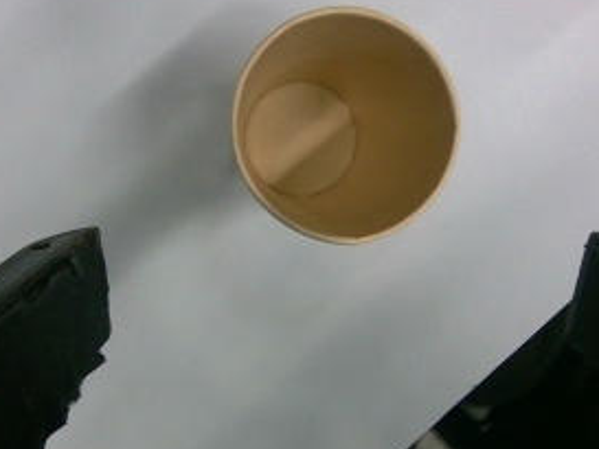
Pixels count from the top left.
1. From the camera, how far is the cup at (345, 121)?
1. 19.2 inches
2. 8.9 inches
2
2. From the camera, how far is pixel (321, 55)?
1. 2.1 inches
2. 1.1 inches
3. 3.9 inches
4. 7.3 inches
4
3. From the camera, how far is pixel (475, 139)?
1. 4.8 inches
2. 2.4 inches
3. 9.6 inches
3
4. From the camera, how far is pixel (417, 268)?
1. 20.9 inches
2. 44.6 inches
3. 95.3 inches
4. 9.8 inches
4
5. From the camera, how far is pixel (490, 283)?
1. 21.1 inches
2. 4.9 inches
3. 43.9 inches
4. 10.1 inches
4
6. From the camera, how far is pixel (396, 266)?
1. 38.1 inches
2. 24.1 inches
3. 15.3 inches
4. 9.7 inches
4
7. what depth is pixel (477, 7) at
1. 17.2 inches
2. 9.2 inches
2
